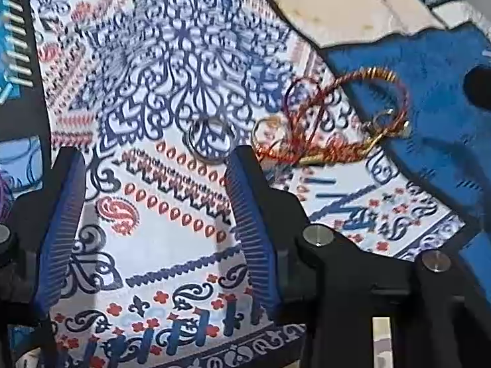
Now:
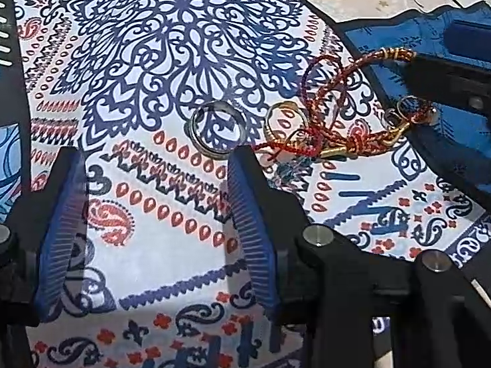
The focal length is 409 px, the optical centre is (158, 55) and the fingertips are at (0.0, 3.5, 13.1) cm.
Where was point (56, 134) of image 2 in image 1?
[74, 144]
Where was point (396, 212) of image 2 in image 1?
[366, 211]
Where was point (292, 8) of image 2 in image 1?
[280, 34]
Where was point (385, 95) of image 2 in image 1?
[363, 110]
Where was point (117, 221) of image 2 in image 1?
[125, 214]
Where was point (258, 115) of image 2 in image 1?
[246, 128]
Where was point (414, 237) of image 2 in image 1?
[381, 232]
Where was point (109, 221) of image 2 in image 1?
[118, 214]
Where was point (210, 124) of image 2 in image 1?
[205, 135]
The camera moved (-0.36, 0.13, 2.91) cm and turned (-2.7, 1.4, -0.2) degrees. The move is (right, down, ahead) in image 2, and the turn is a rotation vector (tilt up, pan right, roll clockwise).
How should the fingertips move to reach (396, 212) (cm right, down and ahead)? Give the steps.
Same point in image 1: (366, 211)
Lens distortion: too large to triangulate
Depth ≈ 12.6 cm
Right of the camera ≈ 8.9 cm
Down from the camera ≈ 5.9 cm
Offset = (right, down, depth) − fingertips = (8.9, 5.9, 12.6) − (0.0, 3.5, 13.1) = (8.9, 2.4, -0.5) cm
If I closed now, would that point be between the fingertips? no
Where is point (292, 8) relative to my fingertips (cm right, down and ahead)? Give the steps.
Same point in image 1: (280, 34)
Lens distortion: too large to triangulate
Depth ≈ 20.8 cm
Right of the camera ≈ 7.1 cm
Down from the camera ≈ -2.5 cm
Offset = (right, down, depth) − fingertips = (7.1, -2.5, 20.8) − (0.0, 3.5, 13.1) = (7.1, -6.0, 7.7) cm
If I closed now, would that point be between the fingertips? no
